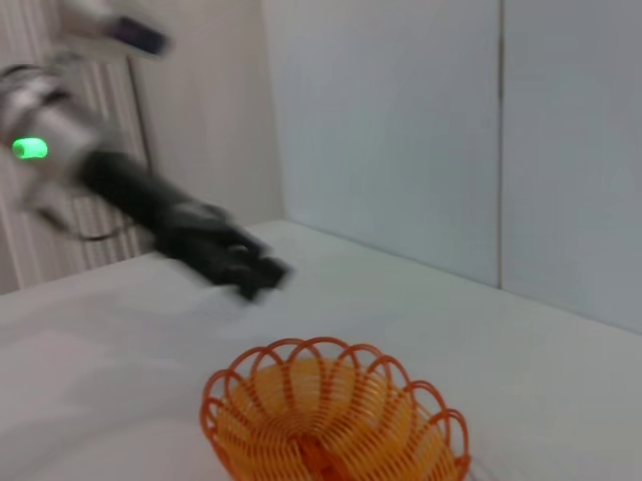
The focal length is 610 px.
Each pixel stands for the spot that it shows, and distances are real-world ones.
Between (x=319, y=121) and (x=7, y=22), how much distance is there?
1.230 metres

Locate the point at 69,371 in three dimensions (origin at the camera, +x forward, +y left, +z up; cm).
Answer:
(52.3, 22.0, -11.0)

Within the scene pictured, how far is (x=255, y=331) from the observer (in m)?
0.557

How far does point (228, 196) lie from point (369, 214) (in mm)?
889

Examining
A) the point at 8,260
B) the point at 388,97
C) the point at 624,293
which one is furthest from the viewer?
the point at 8,260

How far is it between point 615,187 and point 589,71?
0.089 metres

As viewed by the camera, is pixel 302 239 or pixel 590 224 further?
pixel 302 239

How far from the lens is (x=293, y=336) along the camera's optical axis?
1.774 ft

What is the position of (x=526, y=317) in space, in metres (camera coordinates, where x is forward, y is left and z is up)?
(0.529, -0.172, -0.065)

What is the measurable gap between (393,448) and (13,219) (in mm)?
1637

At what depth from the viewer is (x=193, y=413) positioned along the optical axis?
443 mm

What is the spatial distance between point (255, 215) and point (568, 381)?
1.083 metres

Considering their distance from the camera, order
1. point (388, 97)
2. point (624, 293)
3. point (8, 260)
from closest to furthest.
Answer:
point (624, 293) → point (388, 97) → point (8, 260)

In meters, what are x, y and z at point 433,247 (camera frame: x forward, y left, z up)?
(0.641, -0.112, -0.005)

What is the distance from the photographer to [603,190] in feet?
1.538

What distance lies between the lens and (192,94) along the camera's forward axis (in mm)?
1578

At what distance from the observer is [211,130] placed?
153.7 cm

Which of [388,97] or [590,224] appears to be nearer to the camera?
[590,224]

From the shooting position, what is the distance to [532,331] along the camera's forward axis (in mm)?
504

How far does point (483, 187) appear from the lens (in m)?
0.563

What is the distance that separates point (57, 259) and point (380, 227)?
1.388 m

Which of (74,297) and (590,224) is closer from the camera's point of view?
(590,224)

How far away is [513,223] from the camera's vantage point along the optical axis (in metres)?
0.547
